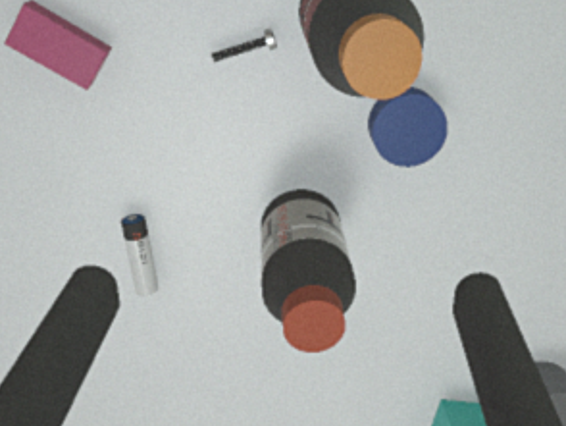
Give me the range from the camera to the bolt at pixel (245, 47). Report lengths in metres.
0.336 metres, roughly.
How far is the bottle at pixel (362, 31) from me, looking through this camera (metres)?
Close to 0.227 metres.
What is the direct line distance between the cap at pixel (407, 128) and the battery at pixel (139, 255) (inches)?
About 6.8 inches, straight-line.
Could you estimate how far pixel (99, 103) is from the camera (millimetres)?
Somewhere near 355 millimetres.
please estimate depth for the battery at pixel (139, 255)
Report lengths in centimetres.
38.3 centimetres or so.
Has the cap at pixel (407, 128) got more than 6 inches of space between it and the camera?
Yes
